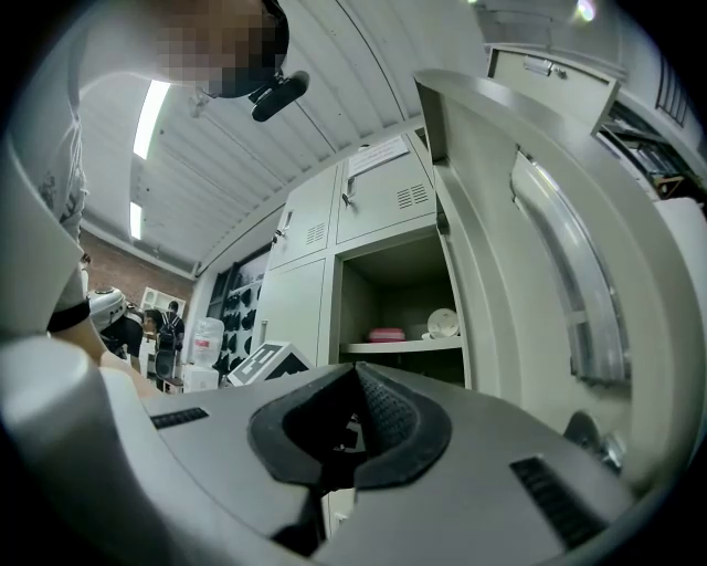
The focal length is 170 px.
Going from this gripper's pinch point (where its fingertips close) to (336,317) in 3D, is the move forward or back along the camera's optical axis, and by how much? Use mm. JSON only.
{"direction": "forward", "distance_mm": 252}

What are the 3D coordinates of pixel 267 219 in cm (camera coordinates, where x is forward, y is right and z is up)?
(193.1, -112.1, 79.0)

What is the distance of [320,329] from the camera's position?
348 mm

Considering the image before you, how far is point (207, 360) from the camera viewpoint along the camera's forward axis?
3.895ft

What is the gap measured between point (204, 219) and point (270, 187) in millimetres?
1472

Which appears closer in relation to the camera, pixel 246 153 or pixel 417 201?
pixel 417 201

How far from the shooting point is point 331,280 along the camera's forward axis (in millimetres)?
383

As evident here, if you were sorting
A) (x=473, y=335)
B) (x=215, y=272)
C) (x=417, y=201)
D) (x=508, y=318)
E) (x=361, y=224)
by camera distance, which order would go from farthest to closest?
(x=215, y=272)
(x=361, y=224)
(x=417, y=201)
(x=473, y=335)
(x=508, y=318)

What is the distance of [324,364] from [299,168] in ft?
6.523

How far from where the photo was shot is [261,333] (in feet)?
1.484

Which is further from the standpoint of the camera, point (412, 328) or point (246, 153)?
point (246, 153)

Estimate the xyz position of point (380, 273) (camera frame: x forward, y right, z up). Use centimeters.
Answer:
(56.0, 8.6, 2.5)

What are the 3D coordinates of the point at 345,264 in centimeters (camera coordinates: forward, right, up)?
(45.2, -2.7, 4.4)

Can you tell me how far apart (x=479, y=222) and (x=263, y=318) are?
0.555 meters

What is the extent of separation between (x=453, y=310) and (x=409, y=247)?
13.54 inches

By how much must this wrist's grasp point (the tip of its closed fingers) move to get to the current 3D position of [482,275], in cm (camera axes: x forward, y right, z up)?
(1.0, 11.0, 5.7)

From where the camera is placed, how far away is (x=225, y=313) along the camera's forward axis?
2418 mm

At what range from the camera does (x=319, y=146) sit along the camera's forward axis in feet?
4.549

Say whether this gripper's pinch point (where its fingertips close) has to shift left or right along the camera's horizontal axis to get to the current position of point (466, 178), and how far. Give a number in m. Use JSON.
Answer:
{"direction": "right", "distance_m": 0.120}

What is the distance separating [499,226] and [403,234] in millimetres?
246

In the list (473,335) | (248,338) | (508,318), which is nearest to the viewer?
(508,318)

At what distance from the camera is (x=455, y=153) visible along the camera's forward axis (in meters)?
0.136

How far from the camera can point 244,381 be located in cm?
11.6

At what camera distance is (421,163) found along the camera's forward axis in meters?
0.381

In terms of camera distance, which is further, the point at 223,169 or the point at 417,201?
the point at 223,169

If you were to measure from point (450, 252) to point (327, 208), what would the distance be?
15.61 inches

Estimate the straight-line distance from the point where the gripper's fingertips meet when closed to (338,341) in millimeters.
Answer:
252
